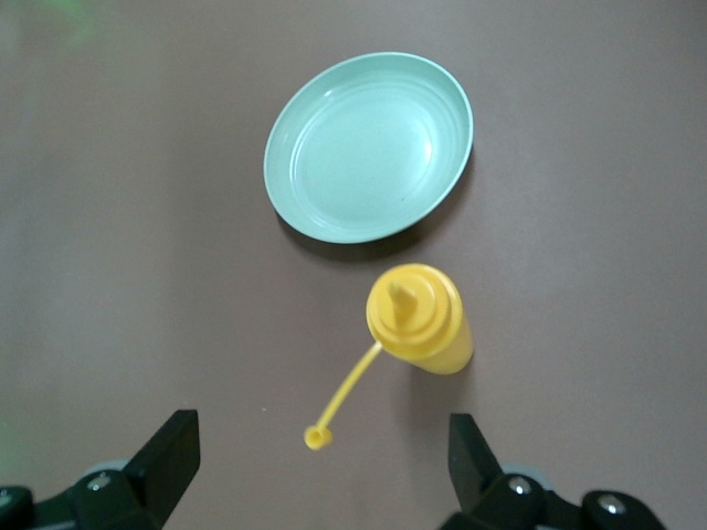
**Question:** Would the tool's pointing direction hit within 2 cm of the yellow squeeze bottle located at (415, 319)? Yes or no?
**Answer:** no

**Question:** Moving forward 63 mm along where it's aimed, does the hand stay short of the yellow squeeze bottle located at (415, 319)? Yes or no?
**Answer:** no

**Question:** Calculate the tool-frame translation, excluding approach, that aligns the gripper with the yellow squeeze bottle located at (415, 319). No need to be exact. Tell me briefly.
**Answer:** It's 4 cm to the right and 3 cm up.

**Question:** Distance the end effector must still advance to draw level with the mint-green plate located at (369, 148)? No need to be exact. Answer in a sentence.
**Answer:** Depth-wise, along the approach, the mint-green plate located at (369, 148) lies in front of the fingers by 26 cm.

